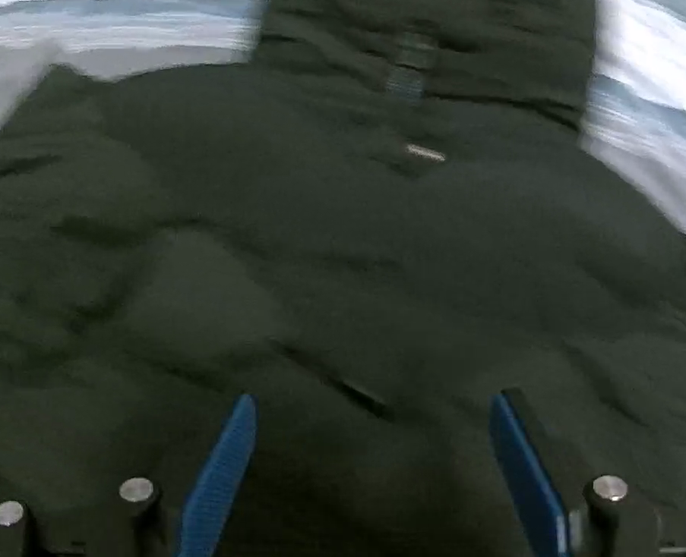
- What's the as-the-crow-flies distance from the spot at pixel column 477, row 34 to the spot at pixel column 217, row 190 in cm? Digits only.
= 20.3
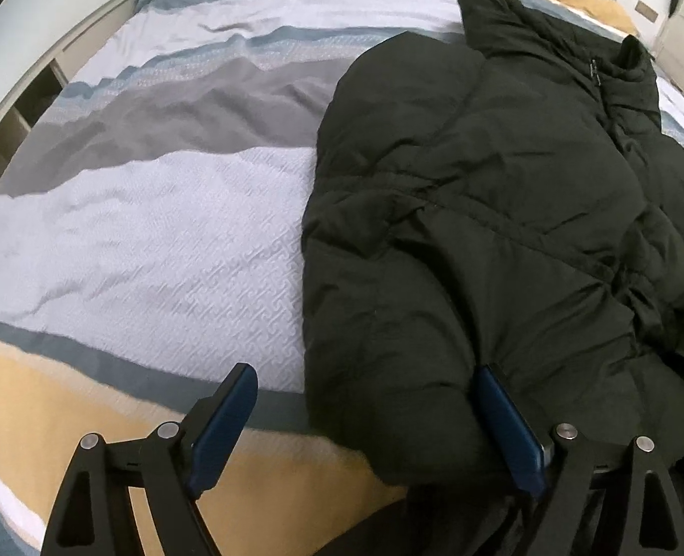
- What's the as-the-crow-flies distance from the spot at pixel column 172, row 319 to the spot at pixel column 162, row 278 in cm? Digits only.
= 3.1
